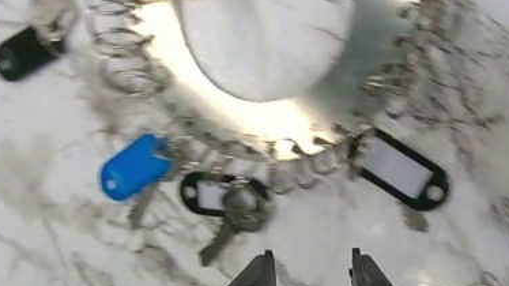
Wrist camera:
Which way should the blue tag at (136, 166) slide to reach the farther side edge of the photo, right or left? Right.
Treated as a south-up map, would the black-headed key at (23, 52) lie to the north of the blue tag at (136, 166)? No.
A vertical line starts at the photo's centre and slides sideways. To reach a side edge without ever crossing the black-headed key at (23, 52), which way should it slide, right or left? Right.
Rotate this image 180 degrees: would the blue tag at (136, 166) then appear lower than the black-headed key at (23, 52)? No.
